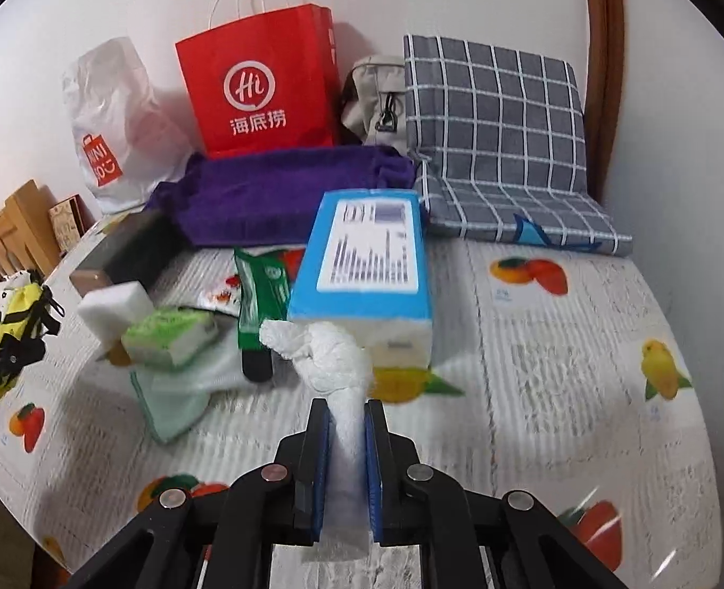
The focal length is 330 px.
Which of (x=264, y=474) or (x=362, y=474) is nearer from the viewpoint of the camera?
(x=264, y=474)

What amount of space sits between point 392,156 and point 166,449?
415mm

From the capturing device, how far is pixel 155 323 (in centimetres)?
21.4

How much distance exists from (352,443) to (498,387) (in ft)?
0.478

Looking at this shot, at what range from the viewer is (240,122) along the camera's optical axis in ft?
1.483

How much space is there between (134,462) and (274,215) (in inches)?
10.47

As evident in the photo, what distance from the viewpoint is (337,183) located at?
430mm

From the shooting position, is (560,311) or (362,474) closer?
(362,474)

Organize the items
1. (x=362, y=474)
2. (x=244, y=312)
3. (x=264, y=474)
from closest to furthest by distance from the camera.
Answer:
(x=264, y=474), (x=362, y=474), (x=244, y=312)

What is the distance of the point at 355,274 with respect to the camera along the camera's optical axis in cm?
21.3

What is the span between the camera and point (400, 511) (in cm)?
6.1

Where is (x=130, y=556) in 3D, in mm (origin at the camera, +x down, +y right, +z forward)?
(50, -46, 36)

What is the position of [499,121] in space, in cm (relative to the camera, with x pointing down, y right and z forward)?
(-23.6, 18.5, 37.0)

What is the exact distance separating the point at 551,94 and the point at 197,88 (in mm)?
536

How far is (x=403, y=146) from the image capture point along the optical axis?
0.447 metres

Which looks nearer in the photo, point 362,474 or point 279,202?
point 362,474

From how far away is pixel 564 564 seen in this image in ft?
0.126

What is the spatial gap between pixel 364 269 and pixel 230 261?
0.611ft

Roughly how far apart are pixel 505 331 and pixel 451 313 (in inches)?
1.86

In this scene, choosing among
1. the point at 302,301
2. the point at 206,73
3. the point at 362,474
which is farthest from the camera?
the point at 206,73

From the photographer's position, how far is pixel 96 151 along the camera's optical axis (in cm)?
38.1

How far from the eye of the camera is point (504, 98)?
1.171 ft

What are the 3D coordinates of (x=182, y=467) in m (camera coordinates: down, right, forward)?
(0.115, -0.121, 0.175)
